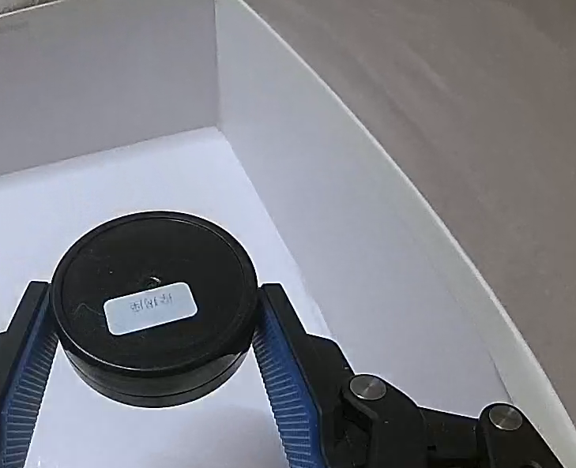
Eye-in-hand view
**Question:** which of the spot at (214, 170) and the spot at (561, 33) does the camera see from farther away
**Answer:** The spot at (561, 33).

**Question:** Not the pixel distance, the real one: how far is the spot at (131, 82) from the spot at (229, 374) (m)?
**Answer:** About 0.231 m.

**Question:** Report the depth value at the spot at (131, 82). Answer in m.
**Answer:** About 0.283 m.

**Question:** What distance separates the spot at (390, 411) from the camera (m)?
**Answer:** About 0.080 m.

**Question:** Need to know the nearer one: the spot at (229, 374) or the spot at (503, 289).
**Answer:** The spot at (229, 374).

**Question:** Is the spot at (314, 81) less than 0.08 m away from where the picture was taken? Reply YES or NO.
**Answer:** NO.

**Question:** Quick check: how far is the spot at (314, 81) from the spot at (561, 33) (m)?
**Answer:** About 0.578 m.

